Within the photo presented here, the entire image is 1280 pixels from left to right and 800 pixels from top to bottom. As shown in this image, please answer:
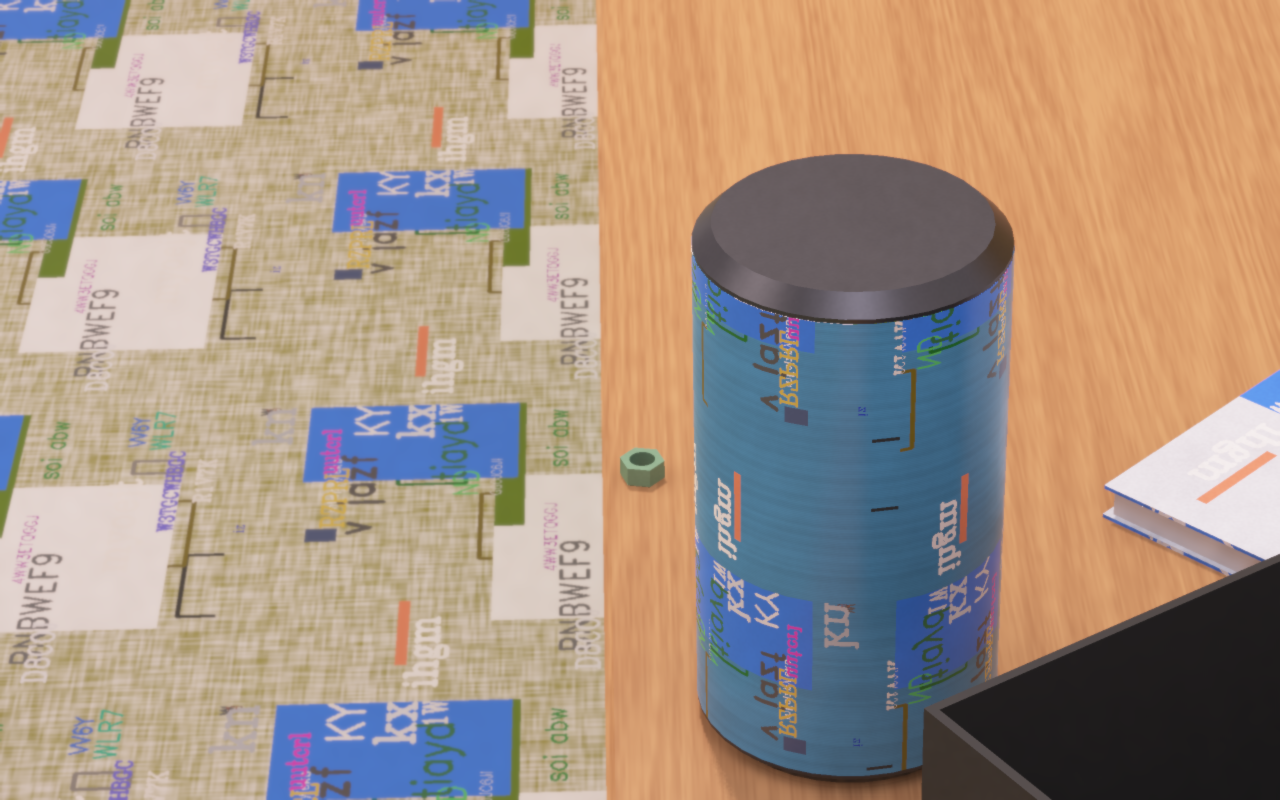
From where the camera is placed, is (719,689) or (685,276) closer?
(719,689)

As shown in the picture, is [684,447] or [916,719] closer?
[916,719]

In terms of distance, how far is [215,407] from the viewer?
246.5 centimetres

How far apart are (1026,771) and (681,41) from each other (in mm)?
428

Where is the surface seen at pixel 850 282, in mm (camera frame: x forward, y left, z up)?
(711, -42, 23)

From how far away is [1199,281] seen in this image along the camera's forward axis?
95.2 cm

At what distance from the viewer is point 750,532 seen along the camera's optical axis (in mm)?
743

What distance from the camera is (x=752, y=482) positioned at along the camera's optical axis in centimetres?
73.6

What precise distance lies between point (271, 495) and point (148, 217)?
0.40 meters

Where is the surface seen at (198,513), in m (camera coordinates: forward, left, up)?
(2.354, 0.289, -0.074)

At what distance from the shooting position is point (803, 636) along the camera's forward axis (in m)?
0.75

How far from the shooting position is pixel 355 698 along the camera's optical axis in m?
2.18

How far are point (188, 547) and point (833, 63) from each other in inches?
51.88

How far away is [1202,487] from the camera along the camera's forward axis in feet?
2.79

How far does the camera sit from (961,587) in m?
0.75

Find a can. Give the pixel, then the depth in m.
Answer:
[847, 457], 0.724 m

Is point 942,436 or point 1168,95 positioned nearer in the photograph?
point 942,436

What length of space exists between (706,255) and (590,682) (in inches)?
58.09
